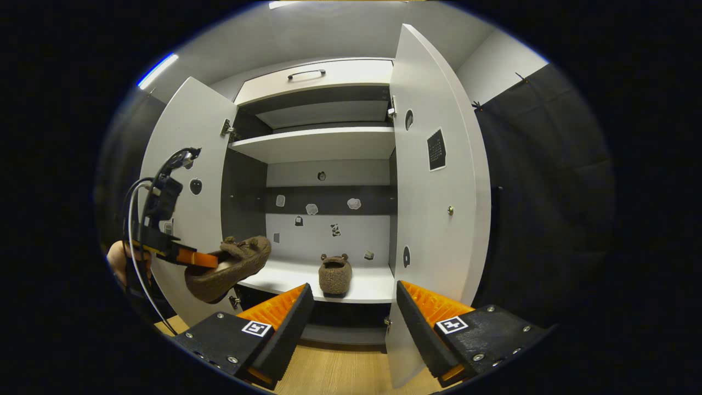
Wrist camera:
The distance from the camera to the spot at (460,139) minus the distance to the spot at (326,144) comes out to -385 millimeters.
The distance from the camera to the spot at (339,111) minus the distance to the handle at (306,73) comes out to 168 millimeters.
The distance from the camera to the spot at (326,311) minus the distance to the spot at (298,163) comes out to -153 millimeters.
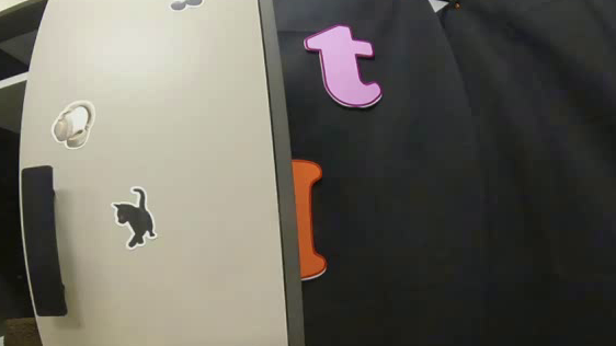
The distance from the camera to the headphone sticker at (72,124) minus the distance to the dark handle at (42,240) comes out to 62 millimeters.
